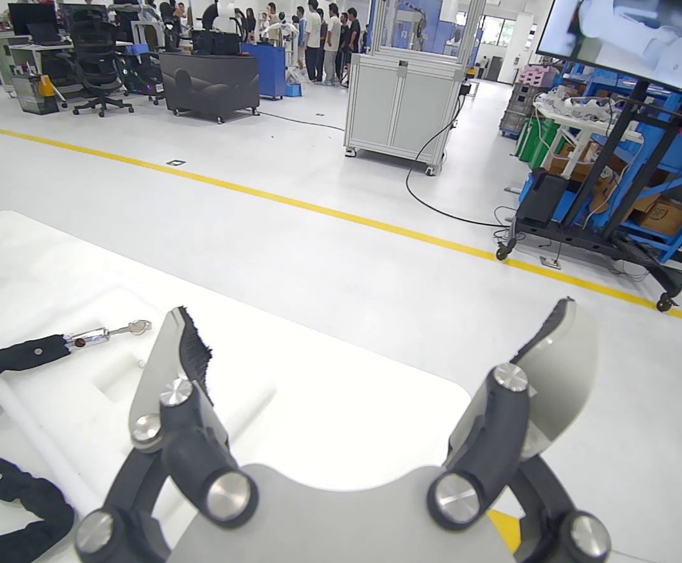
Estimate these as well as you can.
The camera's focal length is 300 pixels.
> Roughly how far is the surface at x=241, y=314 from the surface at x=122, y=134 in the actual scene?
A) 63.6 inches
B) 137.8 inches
B
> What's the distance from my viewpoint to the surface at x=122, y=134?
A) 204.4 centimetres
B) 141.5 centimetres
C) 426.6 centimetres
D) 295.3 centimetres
D
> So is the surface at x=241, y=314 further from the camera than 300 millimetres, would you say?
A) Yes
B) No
A
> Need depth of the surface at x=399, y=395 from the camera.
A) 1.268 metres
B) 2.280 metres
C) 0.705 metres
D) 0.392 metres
D
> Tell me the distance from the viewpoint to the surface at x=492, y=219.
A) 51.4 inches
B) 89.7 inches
B
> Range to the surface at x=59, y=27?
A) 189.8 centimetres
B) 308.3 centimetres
B
